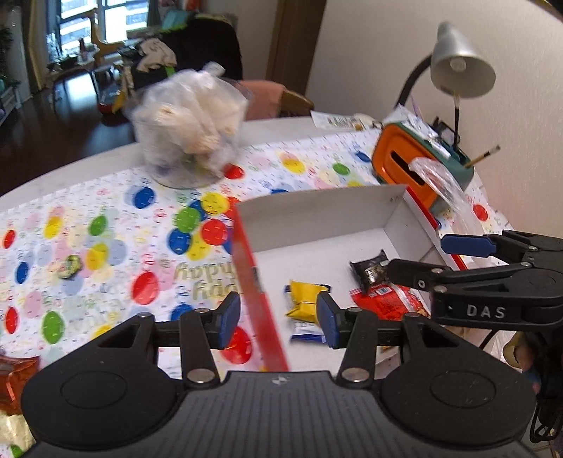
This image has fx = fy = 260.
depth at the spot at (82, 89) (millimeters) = 2352
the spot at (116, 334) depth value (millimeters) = 77
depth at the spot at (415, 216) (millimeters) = 375
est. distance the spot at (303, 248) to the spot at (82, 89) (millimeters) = 3804
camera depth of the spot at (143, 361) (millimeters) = 61
